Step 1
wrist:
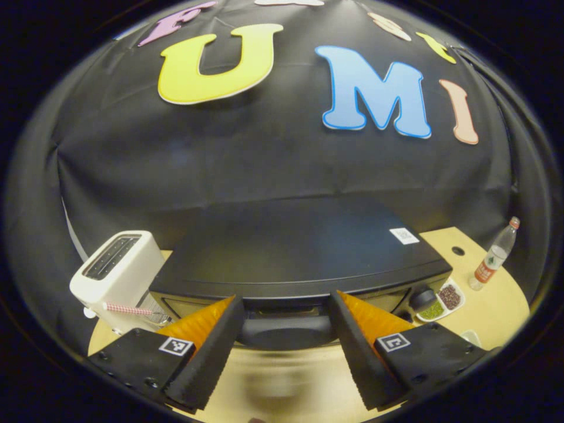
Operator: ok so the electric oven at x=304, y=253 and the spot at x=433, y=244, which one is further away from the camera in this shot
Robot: the spot at x=433, y=244
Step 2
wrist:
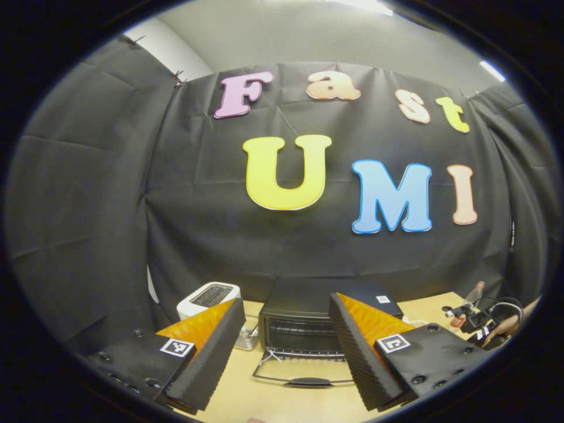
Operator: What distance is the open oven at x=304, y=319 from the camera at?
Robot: about 350 millimeters
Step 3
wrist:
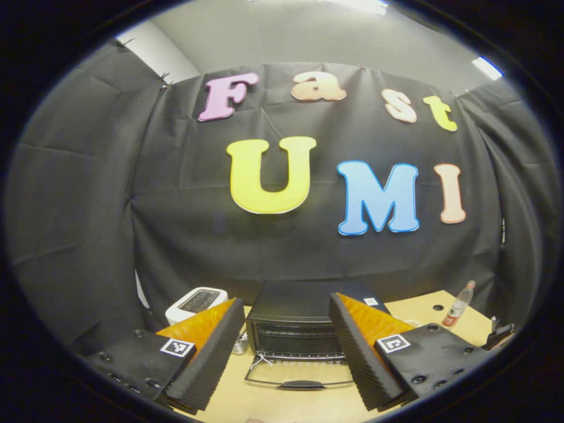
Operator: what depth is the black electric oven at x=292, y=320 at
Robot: about 350 millimeters
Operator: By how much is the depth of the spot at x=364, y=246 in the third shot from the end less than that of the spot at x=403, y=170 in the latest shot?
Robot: 434 millimeters
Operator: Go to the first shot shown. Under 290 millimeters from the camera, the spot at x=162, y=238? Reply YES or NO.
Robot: NO
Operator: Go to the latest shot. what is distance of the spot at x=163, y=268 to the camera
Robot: about 715 millimeters
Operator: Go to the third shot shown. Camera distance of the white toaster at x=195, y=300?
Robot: about 464 millimeters
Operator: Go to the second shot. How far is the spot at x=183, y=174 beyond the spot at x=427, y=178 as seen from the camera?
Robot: about 160 millimeters
